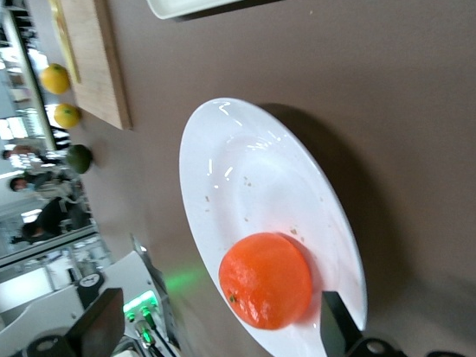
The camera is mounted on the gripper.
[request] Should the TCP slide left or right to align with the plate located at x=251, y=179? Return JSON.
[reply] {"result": "right"}
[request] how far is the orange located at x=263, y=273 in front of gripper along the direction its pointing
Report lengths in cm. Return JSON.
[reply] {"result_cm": 6}
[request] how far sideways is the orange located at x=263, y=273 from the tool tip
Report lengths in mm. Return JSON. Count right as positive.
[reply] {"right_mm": 22}
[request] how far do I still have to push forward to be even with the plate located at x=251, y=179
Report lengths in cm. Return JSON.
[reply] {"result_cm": 12}
